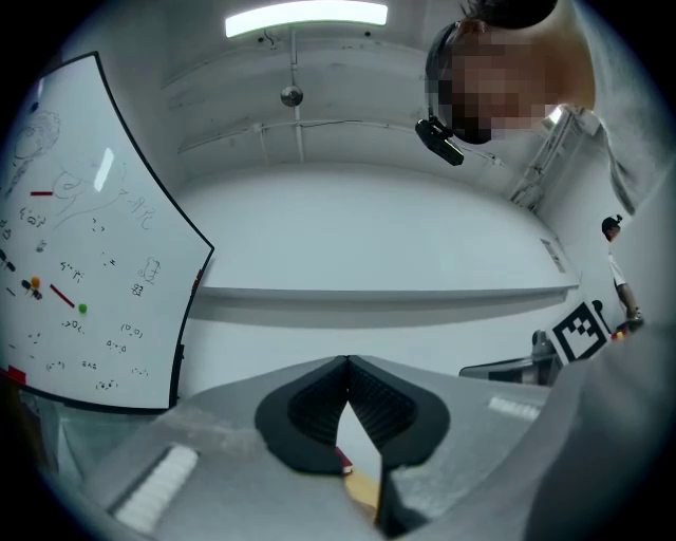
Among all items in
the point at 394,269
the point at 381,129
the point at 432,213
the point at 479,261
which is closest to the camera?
the point at 394,269

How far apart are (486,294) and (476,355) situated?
0.41 m

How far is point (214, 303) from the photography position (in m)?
0.81

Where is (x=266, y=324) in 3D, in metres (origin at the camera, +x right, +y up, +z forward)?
(-0.398, -0.272, 0.778)

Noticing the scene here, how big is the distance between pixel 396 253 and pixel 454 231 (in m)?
0.57

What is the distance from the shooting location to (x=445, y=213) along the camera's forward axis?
1.12 metres

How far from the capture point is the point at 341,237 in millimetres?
917

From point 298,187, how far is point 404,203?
2.854ft

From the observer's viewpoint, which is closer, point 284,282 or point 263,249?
point 284,282

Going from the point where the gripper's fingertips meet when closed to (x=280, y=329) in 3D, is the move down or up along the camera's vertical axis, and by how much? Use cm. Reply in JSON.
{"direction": "down", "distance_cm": 23.5}

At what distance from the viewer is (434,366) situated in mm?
698

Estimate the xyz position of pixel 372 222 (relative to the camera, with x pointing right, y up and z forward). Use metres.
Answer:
(0.199, 0.335, 0.998)

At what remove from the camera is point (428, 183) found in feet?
4.60

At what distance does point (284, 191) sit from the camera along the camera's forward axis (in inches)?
46.14

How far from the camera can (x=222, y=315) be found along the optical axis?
30.72 inches

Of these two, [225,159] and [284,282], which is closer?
[284,282]

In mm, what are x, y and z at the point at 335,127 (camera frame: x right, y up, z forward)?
(-61, 1421, 1219)

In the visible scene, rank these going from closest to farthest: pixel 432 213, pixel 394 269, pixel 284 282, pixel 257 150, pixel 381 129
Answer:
1. pixel 284 282
2. pixel 394 269
3. pixel 432 213
4. pixel 381 129
5. pixel 257 150

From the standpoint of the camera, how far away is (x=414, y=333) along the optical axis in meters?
0.79

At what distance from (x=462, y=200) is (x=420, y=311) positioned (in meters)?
1.30

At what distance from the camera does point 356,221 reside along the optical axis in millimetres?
998

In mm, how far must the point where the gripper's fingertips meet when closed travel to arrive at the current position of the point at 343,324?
728

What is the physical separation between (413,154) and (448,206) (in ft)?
2.47

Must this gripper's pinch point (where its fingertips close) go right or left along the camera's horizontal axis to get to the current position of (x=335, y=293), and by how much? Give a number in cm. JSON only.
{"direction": "left", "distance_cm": 3.9}

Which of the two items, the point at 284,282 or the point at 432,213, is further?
the point at 432,213

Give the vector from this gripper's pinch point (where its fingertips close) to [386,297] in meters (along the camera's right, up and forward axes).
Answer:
(0.225, -0.071, 0.705)

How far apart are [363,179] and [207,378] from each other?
1.84 meters
